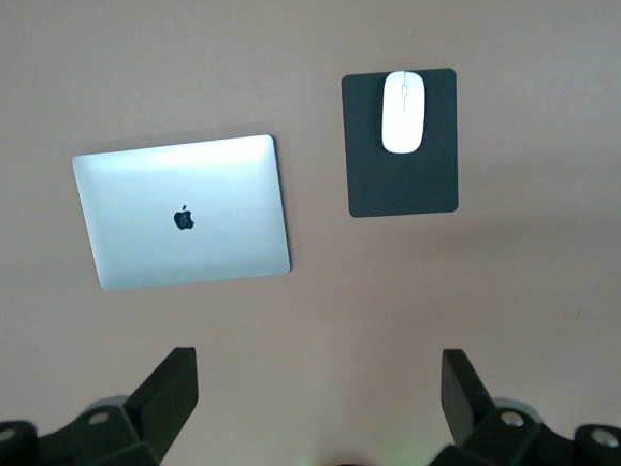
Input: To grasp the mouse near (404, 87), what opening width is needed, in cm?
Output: Approximately 5.8cm
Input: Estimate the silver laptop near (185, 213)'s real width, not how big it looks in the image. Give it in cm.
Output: Approximately 21.2cm
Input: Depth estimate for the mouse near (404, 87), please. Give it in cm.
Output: Approximately 57.5cm
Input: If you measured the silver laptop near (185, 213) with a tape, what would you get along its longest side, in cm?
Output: Approximately 30.7cm
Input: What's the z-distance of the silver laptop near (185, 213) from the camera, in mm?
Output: Approximately 631mm
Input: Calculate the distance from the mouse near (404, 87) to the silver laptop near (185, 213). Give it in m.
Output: Approximately 0.373m
